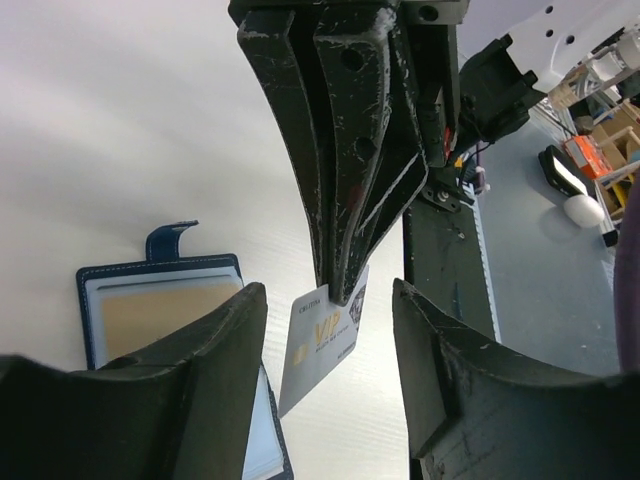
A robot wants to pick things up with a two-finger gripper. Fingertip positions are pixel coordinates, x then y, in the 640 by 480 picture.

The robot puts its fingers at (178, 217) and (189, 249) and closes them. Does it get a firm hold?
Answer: Yes

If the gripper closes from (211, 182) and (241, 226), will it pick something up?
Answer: No

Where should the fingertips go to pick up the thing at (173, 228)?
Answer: [[129, 235], [214, 237]]

